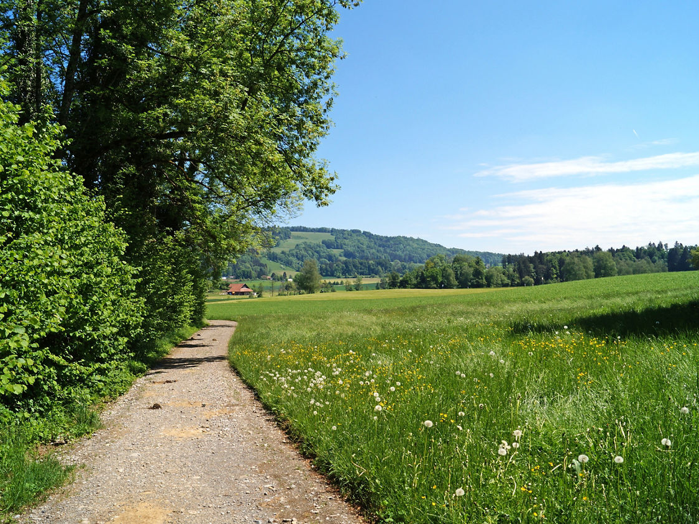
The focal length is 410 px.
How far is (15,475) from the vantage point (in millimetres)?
4951

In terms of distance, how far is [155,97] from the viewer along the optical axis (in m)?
14.0

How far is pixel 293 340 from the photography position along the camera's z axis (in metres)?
16.3

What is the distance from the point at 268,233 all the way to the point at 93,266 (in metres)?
21.3

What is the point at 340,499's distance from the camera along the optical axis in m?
4.62

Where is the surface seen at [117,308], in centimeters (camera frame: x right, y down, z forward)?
(-522, 105, 924)

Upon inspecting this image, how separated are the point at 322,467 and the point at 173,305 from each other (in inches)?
582

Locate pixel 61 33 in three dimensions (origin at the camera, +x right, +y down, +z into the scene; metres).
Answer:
(-9.66, -7.68, 13.81)

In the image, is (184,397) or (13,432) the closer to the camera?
(13,432)

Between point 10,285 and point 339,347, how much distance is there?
8.40 metres

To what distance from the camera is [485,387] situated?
6.33 meters

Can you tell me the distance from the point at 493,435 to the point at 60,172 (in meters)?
8.33

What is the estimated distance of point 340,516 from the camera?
426 centimetres

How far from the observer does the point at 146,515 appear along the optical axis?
439cm

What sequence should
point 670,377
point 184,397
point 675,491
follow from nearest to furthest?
point 675,491, point 670,377, point 184,397

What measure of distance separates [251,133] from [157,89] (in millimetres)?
3591

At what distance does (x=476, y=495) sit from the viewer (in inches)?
150

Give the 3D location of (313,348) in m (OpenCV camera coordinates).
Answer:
(-1.13, 2.74, 12.92)

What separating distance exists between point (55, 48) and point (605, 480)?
19.3 m

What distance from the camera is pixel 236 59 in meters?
15.4

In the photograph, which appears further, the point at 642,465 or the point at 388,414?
the point at 388,414

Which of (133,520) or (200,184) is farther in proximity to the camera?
(200,184)

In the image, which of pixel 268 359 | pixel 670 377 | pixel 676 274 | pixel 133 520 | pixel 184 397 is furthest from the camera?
pixel 676 274
